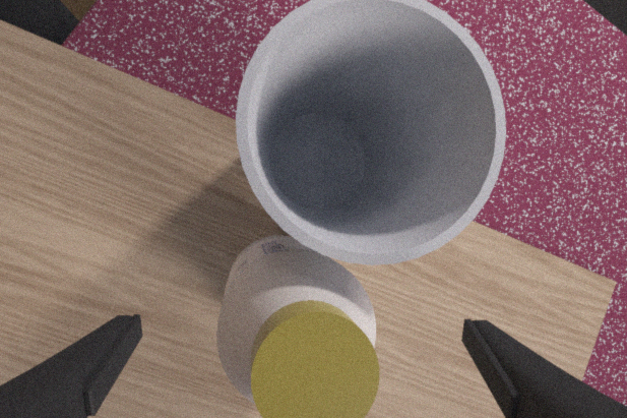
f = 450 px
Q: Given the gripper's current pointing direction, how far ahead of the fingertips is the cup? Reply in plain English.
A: The along-axis distance from the fingertips to the cup works out to 10.5 cm.
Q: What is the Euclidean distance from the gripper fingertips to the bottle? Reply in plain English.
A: Measured at the fingertips, my distance to the bottle is 1.2 cm.
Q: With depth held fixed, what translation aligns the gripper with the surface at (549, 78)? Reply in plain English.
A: Aligning the claw with the surface at (549, 78) in the gripper's own frame takes 13.3 cm to the right and 5.7 cm up.
